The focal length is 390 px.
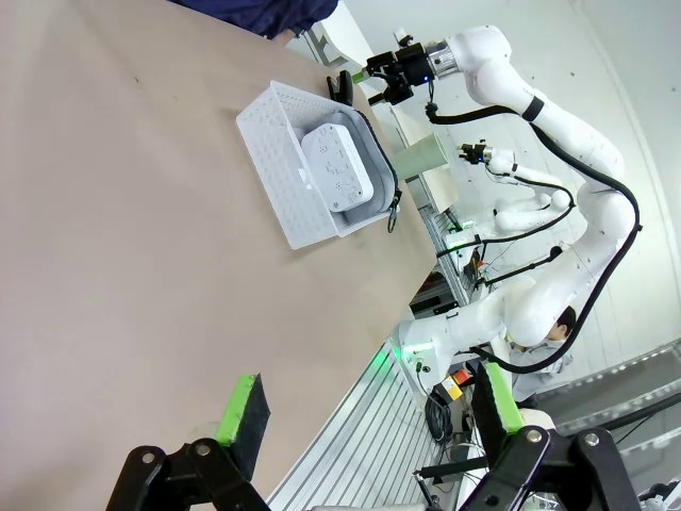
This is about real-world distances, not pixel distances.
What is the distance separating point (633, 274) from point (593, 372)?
111.3 cm

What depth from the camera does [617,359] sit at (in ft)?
10.385

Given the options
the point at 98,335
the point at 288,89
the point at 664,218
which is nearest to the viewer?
the point at 98,335

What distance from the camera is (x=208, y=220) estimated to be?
377 mm

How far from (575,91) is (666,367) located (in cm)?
279.5

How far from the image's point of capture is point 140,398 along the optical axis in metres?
0.248

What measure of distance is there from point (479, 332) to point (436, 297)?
164.6 centimetres

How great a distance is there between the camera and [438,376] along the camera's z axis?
3.334ft

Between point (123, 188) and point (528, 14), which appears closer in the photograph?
point (123, 188)

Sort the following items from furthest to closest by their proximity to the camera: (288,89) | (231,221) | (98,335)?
(288,89)
(231,221)
(98,335)

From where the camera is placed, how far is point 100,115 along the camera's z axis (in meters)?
0.289

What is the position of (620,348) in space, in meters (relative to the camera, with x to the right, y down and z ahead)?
(2.851, 0.886, 3.131)

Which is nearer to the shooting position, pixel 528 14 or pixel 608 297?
pixel 528 14

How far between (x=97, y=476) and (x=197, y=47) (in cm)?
51.3

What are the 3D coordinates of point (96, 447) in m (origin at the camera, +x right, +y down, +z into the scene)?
(-0.164, 0.125, 0.201)

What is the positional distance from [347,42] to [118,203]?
1187 millimetres

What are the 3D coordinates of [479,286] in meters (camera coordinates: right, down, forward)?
(0.982, 0.180, 2.611)

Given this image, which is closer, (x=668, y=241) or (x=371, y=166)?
(x=371, y=166)

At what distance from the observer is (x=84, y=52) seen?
0.282 meters

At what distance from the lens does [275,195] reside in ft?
1.571

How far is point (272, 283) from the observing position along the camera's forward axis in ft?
1.429

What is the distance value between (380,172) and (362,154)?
0.043 metres

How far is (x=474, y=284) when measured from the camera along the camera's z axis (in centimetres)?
254.8
